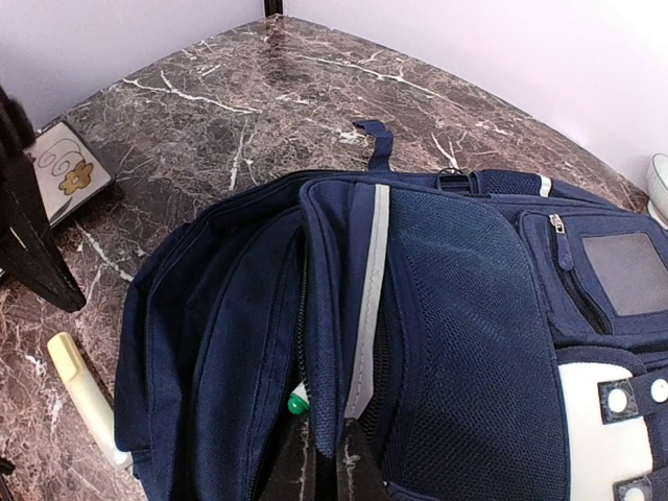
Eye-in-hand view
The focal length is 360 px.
distance the surface at (607, 120) and the surface at (116, 127)
In cm, please. Digits only.
=> 66.3
distance the surface at (303, 36) and the surface at (585, 205)
In cm, please. Digits only.
=> 51.9
distance the surface at (600, 387) and the surface at (478, 133)
In cm, please. Digits only.
=> 32.4
Distance from camera to the surface at (142, 209): does it exceed 10 centimeters? Yes or no?
=> yes
What's the depth of the surface at (116, 127) in this frame, in cm? Digits only.
=> 39.3
Guess how far the surface at (303, 36) is from the lens. In cm, please. Digits only.
=> 54.9
If I'm looking through this camera, how far away is the surface at (600, 387), in cm? Digits only.
=> 14.9
How far from the camera would you say the surface at (478, 133) is, in cm? Digits only.
=> 38.6
